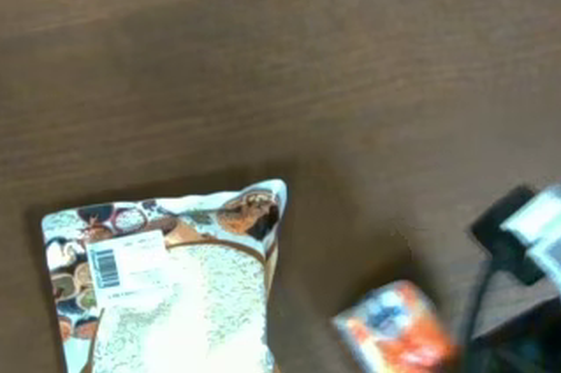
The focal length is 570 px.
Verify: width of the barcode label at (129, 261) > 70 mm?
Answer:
Nope.
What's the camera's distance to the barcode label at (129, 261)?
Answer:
Roughly 0.357 m.
